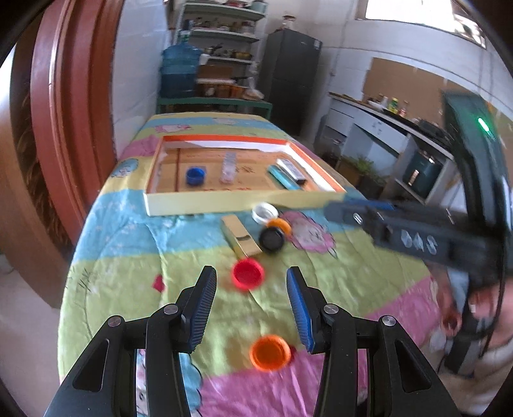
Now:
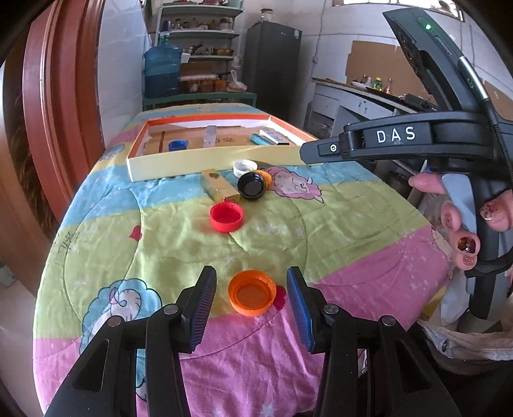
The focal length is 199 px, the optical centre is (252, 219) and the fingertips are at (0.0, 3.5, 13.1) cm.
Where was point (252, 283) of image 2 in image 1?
[270, 345]
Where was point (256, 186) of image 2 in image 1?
[276, 240]
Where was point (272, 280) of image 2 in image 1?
[286, 343]
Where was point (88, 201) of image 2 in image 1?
[103, 232]
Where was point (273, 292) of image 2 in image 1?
[287, 352]
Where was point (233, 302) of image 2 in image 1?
[253, 359]
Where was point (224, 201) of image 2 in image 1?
[247, 259]
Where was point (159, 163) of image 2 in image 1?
[178, 202]
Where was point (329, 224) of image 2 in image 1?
[339, 282]
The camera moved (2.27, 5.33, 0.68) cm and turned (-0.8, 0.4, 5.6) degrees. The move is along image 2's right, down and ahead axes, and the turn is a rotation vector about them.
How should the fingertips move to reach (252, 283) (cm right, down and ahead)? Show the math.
Match in image 1: (270, 345)
Lens distortion: too large to triangulate
Estimated depth ≈ 13.2 cm
Right of the camera ≈ 0.0 cm
Down from the camera ≈ 4.4 cm
From the fingertips = (right, down, depth) - fingertips = (0.0, 4.4, 13.2) - (0.0, 3.5, 13.1) = (0.0, 0.9, 0.1) cm
Between the fingers? yes
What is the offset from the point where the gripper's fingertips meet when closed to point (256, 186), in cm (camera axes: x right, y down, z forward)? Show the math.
Match in image 1: (276, 240)
Lens distortion: small
Corrected for the turn = (276, 240) rotated by (0.8, -0.4, -5.6) degrees = (276, 235)
Shift in y = 235 - 186 = 49 px
Pixels from centre = 235 - 219 = 16 px
Depth = (focal length × move down - pixels from centre × move ahead) / shift = (199 × 5.33 - 16 × 0.68) / 49 = (1060.67 - 10.88) / 49 = 1049.79 / 49 = 21.4 cm
Right of the camera = (x - centre x) × depth / focal length = (256 - 252) × 21.4 / 199 = 0.4 cm
Down from the camera = (y - centre y) × depth / focal length = (186 - 219) × 21.4 / 199 = -3.5 cm
From the fingertips = (right, down, depth) - fingertips = (0.4, -3.5, 21.4) - (0.0, 3.5, 13.1) = (0.4, -7.0, 8.3) cm
Between the fingers? no
